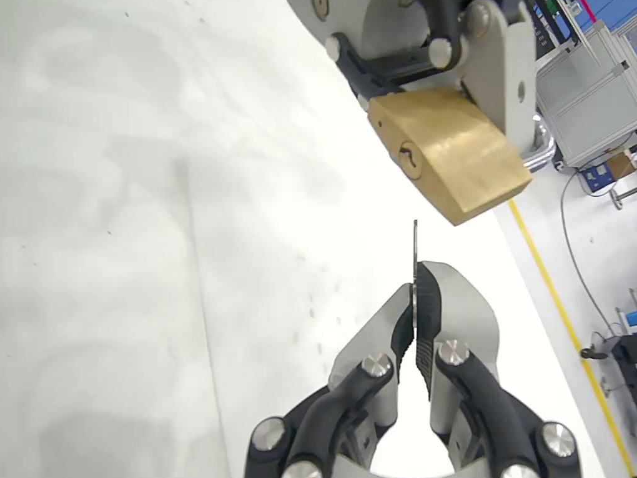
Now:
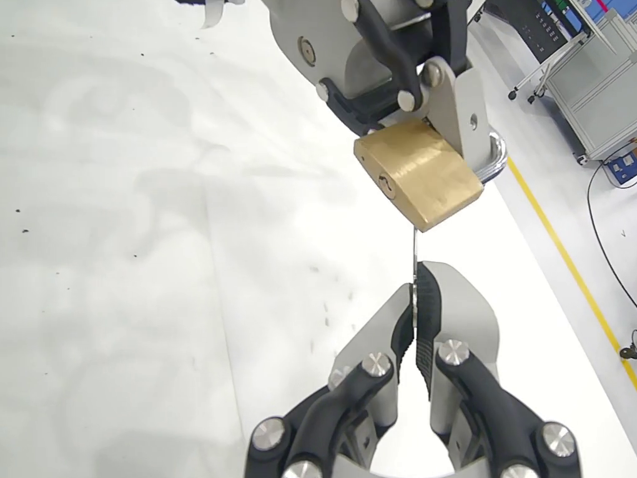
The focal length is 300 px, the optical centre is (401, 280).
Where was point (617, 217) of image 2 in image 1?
[587, 224]
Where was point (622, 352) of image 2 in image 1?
[582, 352]
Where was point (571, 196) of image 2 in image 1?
[546, 200]
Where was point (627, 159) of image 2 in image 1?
[600, 169]
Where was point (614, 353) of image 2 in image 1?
[575, 352]
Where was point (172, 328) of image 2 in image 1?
[148, 313]
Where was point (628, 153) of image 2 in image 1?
[602, 163]
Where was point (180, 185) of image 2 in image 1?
[162, 160]
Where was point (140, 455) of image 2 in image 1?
[113, 445]
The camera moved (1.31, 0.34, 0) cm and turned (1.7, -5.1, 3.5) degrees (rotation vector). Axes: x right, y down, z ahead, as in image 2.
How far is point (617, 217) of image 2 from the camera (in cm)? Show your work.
Same point in image 1: (587, 224)
Lens distortion: small
Corrected for the turn = (587, 224) rotated by (-1.7, 5.1, -3.5) degrees = (621, 217)
Disparity in x = 621 - 617 = 4 px, too small to triangulate
Depth by eye: about 267.4 cm
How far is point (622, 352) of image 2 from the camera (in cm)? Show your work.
Same point in image 1: (582, 352)
Lens distortion: small
Corrected for the turn = (582, 352) rotated by (-1.7, 5.1, -3.5) degrees = (627, 353)
Disparity in x = 627 - 622 = 5 px, too small to triangulate
Depth by eye: about 177.8 cm
